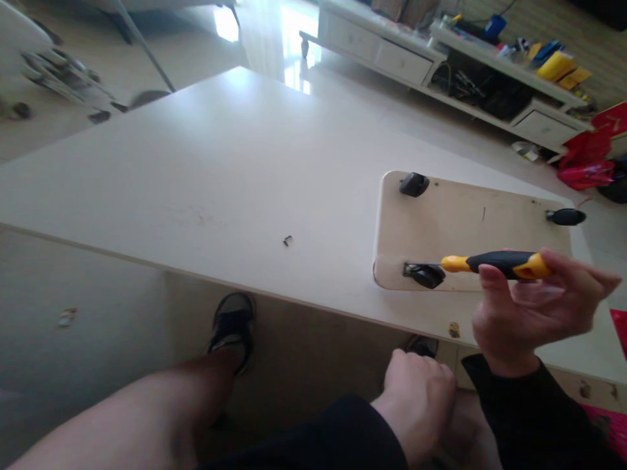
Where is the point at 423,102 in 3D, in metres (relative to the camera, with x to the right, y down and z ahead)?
(0.862, -1.391, 1.459)

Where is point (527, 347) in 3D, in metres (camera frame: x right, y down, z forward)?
(0.180, 0.128, 0.130)

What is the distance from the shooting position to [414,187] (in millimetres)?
303

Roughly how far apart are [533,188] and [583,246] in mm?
748

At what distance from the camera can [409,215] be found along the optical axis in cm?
33.3

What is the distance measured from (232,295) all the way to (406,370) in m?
0.601

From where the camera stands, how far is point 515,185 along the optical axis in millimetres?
577

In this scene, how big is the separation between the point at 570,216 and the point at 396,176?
390 mm

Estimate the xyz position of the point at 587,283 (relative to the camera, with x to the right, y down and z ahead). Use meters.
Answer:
(0.178, 0.042, 0.091)

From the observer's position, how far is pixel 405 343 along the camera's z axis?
63.5 centimetres

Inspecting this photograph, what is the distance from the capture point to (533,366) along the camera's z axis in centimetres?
13.6

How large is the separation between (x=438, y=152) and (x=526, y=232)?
1067 mm

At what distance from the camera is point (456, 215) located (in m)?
0.336

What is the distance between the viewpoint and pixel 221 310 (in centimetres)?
69.0

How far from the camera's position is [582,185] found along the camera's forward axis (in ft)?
3.868

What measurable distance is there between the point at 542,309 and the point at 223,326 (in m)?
0.682

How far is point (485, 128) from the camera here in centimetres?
138.9

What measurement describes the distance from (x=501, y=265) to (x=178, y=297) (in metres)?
0.806
